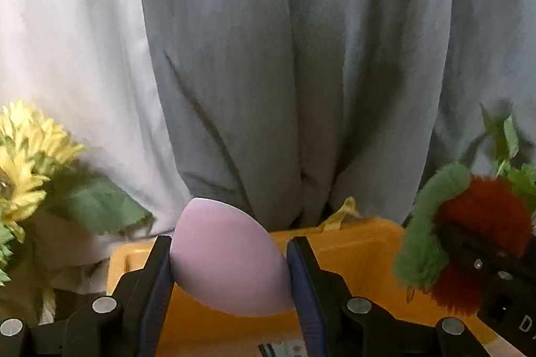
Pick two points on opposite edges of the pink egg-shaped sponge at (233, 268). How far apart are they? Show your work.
Actual size ≈ 3.5 cm
Edge pixels: (219, 311), (250, 217)
Size in the image = sqrt((250 - 219)^2 + (311 - 217)^2) = 99 px
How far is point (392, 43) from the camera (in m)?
0.30
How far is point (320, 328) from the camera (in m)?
0.07
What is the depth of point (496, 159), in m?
0.28
